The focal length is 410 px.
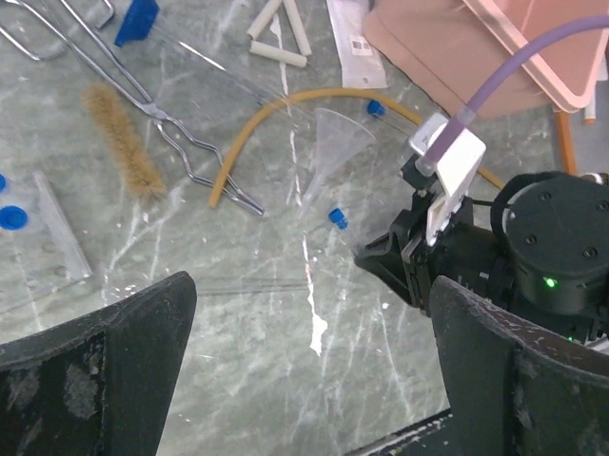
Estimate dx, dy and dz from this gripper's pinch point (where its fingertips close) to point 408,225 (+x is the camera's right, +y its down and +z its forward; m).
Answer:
(0.073, -0.020, 0.143)

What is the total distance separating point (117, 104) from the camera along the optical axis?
1.015 ft

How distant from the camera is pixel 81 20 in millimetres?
318

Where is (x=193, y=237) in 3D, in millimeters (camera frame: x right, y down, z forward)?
(-91, 8, 346)

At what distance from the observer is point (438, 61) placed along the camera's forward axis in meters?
0.405

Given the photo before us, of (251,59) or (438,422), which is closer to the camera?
(251,59)

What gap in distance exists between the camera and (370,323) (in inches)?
16.48

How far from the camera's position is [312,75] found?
40.5 cm

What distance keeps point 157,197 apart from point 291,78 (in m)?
0.170

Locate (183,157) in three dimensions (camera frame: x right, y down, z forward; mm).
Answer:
(-99, -58, 344)

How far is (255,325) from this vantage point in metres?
0.365

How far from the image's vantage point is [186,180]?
1.135 feet

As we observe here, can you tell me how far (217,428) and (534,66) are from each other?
1.336 feet

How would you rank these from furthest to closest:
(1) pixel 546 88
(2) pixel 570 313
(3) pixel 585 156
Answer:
(3) pixel 585 156 → (1) pixel 546 88 → (2) pixel 570 313

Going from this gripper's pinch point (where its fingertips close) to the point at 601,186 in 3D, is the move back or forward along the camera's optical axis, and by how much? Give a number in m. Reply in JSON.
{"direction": "forward", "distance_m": 0.051}

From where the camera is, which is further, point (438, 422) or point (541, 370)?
point (438, 422)

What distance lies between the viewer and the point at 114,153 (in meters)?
0.312

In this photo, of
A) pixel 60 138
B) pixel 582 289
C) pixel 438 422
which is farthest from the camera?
pixel 438 422

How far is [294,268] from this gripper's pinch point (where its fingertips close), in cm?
23.7

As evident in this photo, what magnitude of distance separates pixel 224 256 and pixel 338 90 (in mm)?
199

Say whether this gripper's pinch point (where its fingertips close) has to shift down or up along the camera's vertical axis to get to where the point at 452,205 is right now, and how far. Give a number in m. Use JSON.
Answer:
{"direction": "up", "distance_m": 0.034}

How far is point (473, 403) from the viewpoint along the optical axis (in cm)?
9.9

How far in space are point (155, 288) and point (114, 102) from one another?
237 mm

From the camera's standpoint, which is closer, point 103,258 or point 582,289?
point 582,289

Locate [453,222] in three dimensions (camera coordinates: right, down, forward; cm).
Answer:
(11.1, -0.4, 30.0)

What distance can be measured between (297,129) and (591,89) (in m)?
0.281

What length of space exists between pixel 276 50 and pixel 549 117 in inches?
16.73
